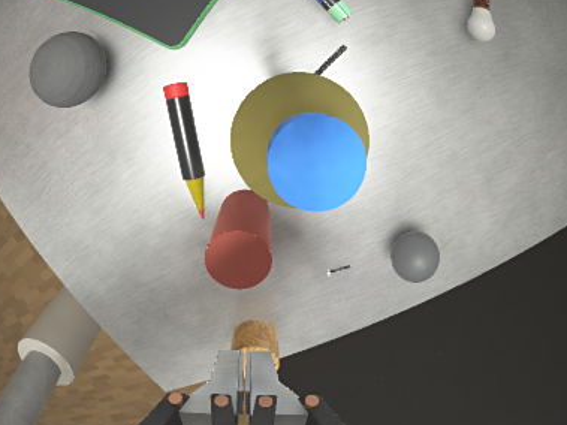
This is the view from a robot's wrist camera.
**Question:** Estimate the distance that separates the bolt at (331, 60) and the marker at (186, 139). Round it.
**Answer:** It comes to 5 inches.

**Question:** Quick sanity check: the bolt at (331, 60) more than 13 inches out from the camera?
**Answer:** No

**Question:** Relative to the camera, is the ball at (415, 256) nearer than the bottle at (305, 145)?
**Answer:** No

**Question:** Compared with the cylinder at (241, 241), is the marker at (186, 139) closer to the camera?
**Answer:** No

**Question:** What is the depth separation between the spot at (293, 153) and the spot at (81, 14), the farther of the two? Round it.
**Answer:** 3 inches more distance.

**Question:** Camera distance of the spot at (335, 18)? Round it.
**Answer:** Its depth is about 8 inches.

**Question:** In this picture, how far from the camera is the spot at (226, 237)? Round it.
**Answer:** The depth is 7 inches.

**Question:** How far does the camera sit from the spot at (527, 133)? Round it.
**Answer:** 9 inches or so.

